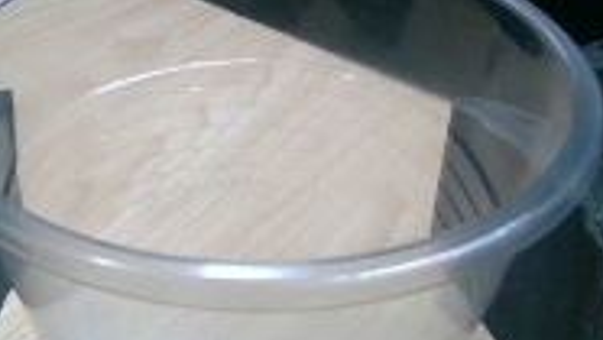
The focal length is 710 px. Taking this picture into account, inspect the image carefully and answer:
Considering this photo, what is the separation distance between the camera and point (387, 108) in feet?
0.376

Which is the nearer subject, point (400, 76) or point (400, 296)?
point (400, 296)

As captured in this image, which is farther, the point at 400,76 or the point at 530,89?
the point at 400,76

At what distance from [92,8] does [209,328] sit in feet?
0.178

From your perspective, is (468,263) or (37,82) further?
(37,82)

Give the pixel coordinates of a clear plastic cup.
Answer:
(257, 221)

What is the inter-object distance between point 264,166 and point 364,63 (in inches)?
1.08

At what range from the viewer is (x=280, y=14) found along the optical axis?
11.5 centimetres

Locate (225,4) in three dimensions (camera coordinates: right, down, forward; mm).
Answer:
(-13, -27, 114)

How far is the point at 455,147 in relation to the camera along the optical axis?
0.102 m

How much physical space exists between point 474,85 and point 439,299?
0.134 feet

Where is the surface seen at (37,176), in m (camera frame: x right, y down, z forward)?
(-0.038, 0.001, 0.098)

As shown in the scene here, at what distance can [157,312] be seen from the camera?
6.0 cm

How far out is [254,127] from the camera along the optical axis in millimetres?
128

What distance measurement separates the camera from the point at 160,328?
63mm

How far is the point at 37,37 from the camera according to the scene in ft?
0.293

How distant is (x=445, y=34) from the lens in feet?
0.326

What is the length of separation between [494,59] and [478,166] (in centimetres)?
1.4
